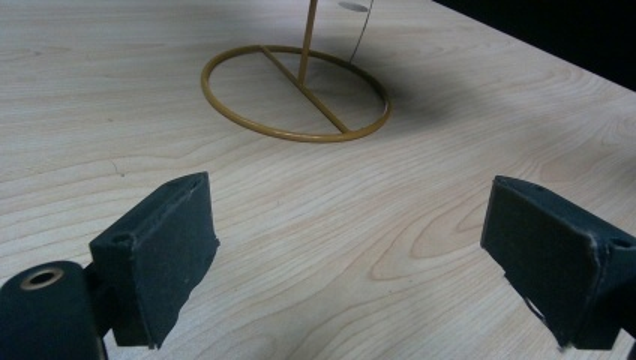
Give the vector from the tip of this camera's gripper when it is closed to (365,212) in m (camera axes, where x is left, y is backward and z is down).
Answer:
(-0.017, -0.074, 0.011)

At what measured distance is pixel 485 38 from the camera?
53.0 centimetres

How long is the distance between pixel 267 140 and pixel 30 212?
0.427ft

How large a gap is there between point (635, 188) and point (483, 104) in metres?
0.140

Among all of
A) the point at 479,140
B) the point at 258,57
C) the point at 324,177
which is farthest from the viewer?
the point at 258,57

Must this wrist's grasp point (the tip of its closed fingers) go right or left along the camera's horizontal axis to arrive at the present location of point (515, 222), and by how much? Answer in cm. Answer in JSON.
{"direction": "right", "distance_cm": 4.0}

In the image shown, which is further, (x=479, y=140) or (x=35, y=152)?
(x=479, y=140)

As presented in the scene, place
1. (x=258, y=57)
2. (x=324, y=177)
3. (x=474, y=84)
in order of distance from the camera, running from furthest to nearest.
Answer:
1. (x=474, y=84)
2. (x=258, y=57)
3. (x=324, y=177)

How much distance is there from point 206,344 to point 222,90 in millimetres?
195

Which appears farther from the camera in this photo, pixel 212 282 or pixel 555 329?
pixel 212 282

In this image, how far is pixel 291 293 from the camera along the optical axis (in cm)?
14.2

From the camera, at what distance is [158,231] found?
0.224ft

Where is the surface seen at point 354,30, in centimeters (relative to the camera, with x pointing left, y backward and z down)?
(-4.8, -43.1, -19.8)

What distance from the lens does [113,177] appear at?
17.4cm

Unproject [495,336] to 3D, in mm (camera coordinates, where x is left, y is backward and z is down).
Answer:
(-78, -142, 69)

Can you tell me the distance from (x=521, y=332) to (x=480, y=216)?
72mm

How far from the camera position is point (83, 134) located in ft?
0.638

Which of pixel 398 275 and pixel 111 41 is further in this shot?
pixel 111 41

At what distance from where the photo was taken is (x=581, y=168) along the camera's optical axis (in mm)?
269

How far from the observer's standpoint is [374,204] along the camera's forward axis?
0.193m

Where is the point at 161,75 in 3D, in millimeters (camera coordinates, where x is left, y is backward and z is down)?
(126, -261, -84)

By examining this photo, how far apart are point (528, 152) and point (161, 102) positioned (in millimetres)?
295

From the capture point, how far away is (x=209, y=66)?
0.278 m

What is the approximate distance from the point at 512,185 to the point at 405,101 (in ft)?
0.767

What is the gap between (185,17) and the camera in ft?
1.178

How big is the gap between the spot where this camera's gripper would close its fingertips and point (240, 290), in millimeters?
63

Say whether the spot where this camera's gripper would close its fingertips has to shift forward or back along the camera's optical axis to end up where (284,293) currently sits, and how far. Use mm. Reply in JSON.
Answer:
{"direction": "forward", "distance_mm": 28}
